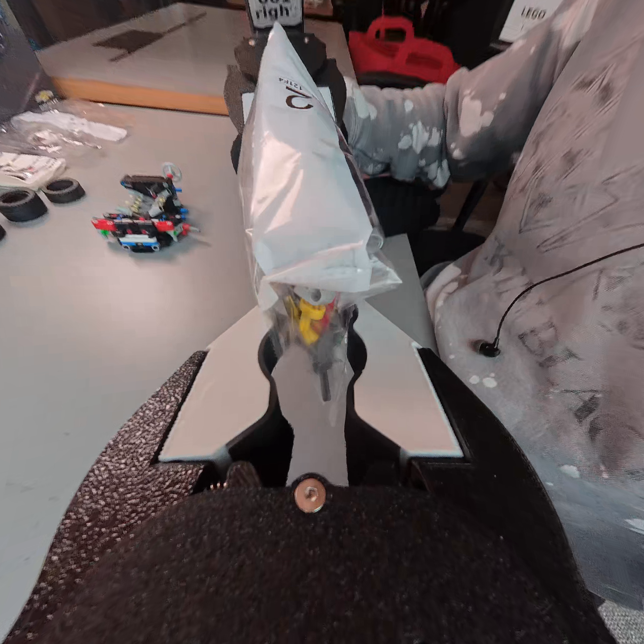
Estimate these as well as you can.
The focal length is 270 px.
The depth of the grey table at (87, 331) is 25.9 centimetres.
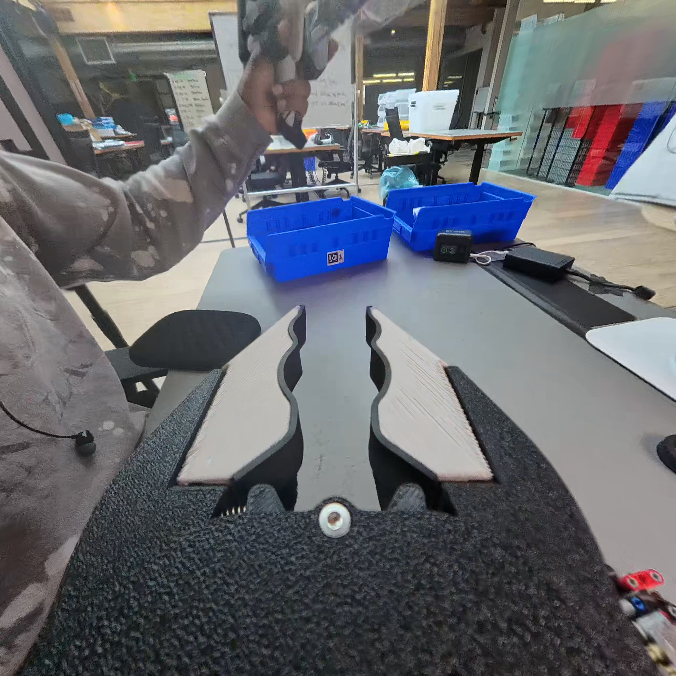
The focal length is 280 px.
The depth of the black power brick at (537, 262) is 54.3 centimetres.
